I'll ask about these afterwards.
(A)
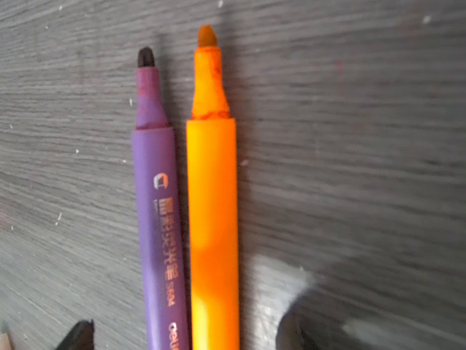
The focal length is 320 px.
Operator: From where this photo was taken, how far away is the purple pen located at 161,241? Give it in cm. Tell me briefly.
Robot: 11 cm from the camera.
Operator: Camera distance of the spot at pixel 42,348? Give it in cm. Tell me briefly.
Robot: 20 cm or so.
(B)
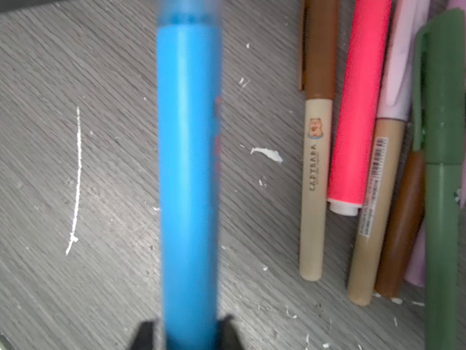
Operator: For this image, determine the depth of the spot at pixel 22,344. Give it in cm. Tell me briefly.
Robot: Looks like 18 cm.
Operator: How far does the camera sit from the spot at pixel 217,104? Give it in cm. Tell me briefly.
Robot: 7 cm or so.
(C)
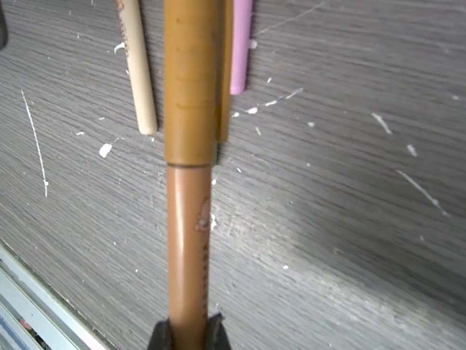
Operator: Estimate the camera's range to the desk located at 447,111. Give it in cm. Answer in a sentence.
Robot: That's 12 cm.
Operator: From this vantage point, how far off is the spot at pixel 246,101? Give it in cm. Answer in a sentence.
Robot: It's about 15 cm away.
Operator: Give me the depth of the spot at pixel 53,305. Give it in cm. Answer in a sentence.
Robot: It's 24 cm away.
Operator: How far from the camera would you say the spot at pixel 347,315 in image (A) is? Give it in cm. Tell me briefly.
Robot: Approximately 10 cm.
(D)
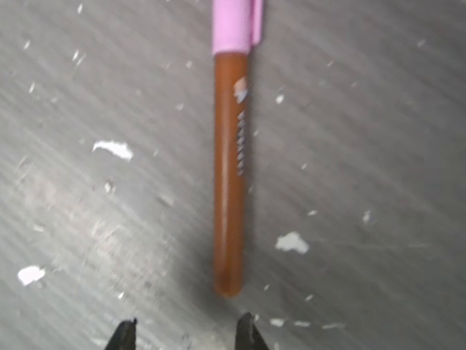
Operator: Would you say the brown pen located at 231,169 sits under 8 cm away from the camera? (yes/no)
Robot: No.
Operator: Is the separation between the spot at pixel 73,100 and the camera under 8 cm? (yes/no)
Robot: No.
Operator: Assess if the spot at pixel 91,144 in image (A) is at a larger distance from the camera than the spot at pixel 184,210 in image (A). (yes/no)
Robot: Yes.
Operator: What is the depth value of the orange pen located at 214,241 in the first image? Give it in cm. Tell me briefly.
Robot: About 10 cm from the camera.
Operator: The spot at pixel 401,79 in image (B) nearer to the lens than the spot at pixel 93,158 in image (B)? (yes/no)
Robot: Yes.
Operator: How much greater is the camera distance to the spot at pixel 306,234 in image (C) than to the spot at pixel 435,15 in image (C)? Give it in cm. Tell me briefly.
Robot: By about 3 cm.
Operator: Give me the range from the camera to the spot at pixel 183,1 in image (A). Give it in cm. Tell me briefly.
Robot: 10 cm.
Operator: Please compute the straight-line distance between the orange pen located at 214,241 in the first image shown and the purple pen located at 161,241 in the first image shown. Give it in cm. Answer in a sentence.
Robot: The distance is about 2 cm.
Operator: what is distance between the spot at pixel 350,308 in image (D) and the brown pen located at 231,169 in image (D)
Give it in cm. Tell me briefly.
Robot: Around 6 cm.
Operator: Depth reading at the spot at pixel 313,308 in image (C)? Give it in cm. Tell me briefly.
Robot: Maybe 15 cm.
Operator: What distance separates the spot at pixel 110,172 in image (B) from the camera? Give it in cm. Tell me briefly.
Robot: Approximately 18 cm.
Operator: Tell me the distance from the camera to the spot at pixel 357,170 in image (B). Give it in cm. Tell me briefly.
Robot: Somewhere near 15 cm.
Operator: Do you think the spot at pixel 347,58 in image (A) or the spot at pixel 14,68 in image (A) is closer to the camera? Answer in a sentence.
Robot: It's the spot at pixel 347,58 in image (A).
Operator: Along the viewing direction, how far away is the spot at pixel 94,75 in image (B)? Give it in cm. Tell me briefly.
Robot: About 17 cm from the camera.
